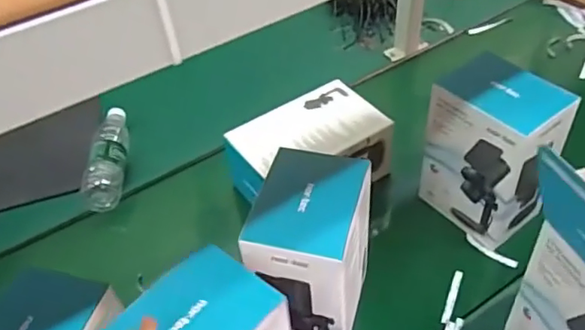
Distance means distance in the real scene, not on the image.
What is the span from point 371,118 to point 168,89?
493mm

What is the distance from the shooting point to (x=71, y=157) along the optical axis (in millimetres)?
1154

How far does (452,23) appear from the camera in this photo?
127.0 cm

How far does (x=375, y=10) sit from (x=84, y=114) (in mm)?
681

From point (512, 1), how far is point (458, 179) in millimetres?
702

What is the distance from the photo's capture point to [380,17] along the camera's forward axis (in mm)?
1271

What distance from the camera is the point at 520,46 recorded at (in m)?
1.228

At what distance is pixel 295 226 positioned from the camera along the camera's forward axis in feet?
1.972

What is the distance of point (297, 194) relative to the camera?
0.633m

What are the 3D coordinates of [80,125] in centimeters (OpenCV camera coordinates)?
(-44.0, -8.2, 115.6)

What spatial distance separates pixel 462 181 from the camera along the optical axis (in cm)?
82.2

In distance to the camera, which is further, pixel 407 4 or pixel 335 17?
pixel 335 17

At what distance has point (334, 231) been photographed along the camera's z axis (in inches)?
23.54

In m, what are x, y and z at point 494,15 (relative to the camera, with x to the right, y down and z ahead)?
(0.470, -0.348, 1.297)

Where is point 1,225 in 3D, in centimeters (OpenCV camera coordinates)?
(-47.9, 10.0, 91.8)

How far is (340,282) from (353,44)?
76.4 cm

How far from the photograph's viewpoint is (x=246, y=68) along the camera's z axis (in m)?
1.236

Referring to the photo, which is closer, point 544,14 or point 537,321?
point 537,321

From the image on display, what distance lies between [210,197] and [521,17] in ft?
2.743

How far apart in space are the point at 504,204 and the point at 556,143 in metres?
0.107

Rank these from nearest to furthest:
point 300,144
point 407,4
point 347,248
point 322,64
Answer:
point 347,248, point 300,144, point 407,4, point 322,64

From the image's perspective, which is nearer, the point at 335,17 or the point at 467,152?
the point at 467,152

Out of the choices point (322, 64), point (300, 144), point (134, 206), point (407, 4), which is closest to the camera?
point (300, 144)
